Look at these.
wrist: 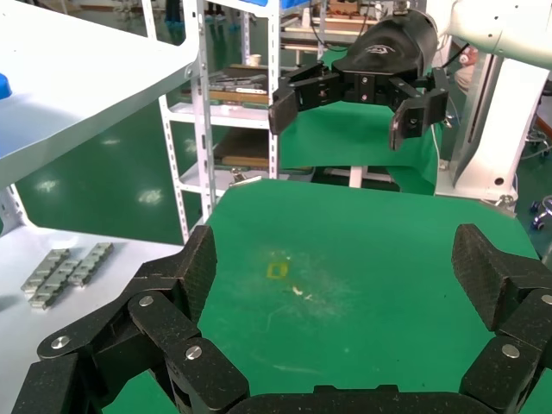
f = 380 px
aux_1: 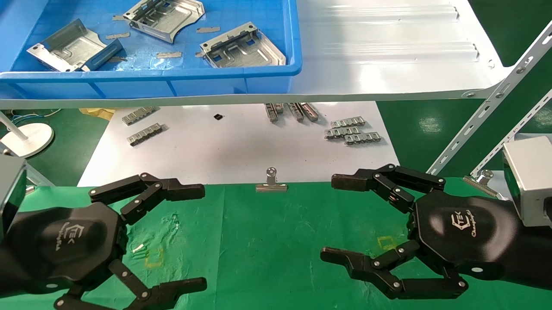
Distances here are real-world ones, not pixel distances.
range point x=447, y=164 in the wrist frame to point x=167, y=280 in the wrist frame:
7.1 ft
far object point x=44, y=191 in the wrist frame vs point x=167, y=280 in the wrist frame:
Point x=44, y=191 in the wrist frame
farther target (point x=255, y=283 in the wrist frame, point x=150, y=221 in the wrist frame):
Point x=150, y=221 in the wrist frame
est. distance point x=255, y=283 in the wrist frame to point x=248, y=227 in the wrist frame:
0.5 ft
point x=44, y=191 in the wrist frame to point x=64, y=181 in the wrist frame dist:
0.5 ft
